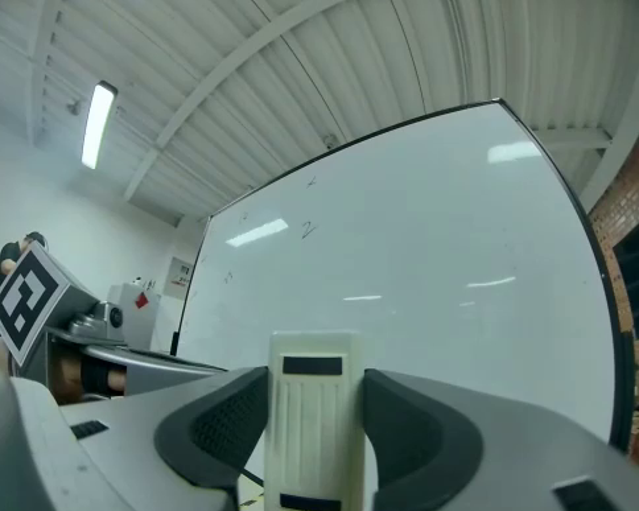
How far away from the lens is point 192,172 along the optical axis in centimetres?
203.5

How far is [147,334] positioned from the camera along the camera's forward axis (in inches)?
72.27

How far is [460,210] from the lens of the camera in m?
0.304

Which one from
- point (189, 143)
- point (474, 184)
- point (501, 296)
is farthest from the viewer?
point (189, 143)

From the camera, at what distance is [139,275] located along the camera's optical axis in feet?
7.122

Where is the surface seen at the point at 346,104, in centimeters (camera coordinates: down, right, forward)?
(-115.1, 19.9, 134.0)

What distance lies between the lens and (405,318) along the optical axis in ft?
0.939

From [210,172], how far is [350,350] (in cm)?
252.9

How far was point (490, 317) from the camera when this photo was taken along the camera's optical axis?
0.718ft

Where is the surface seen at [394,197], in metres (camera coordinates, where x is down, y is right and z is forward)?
(-0.121, 0.152, 0.390)

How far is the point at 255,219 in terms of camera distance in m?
0.645

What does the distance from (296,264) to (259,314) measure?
15.3cm

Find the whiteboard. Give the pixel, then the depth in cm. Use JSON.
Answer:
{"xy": [428, 242], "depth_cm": 31.6}

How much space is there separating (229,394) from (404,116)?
6.127 ft

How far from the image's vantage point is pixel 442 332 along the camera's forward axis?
9.77 inches

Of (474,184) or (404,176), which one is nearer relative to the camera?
(474,184)

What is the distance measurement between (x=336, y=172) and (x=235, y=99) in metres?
1.482

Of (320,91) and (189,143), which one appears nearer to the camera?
(320,91)
